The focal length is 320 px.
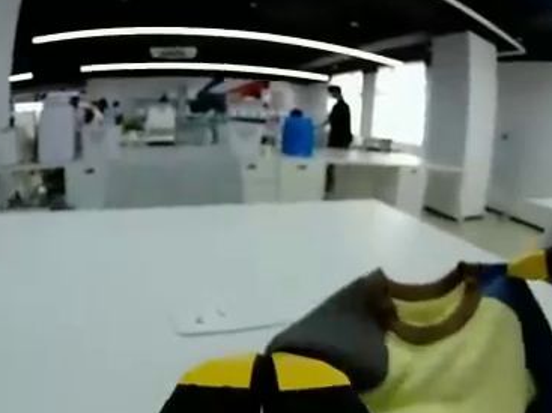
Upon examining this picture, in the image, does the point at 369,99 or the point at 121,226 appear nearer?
the point at 121,226

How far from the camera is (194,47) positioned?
5.056 m

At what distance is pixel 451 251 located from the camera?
0.686m

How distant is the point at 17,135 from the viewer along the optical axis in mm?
1866

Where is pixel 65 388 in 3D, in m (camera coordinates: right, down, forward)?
(-0.229, 0.198, 0.251)

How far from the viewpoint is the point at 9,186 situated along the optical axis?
1968mm

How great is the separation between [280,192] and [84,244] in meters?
1.870

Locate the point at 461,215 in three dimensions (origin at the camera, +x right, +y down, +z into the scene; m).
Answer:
(2.370, 0.092, 3.603)

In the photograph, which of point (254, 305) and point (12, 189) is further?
point (12, 189)

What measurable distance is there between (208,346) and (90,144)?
2.183 meters

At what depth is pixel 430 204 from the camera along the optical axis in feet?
12.810

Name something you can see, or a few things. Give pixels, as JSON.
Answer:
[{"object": "garment", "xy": [451, 368]}]

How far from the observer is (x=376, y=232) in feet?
2.629

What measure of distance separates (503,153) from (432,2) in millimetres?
2298

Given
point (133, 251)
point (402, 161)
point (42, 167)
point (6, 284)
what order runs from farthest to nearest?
point (402, 161)
point (42, 167)
point (133, 251)
point (6, 284)

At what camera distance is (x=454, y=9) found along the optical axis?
3.015m

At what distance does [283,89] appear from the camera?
542.2 cm

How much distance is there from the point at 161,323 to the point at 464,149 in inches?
161.75
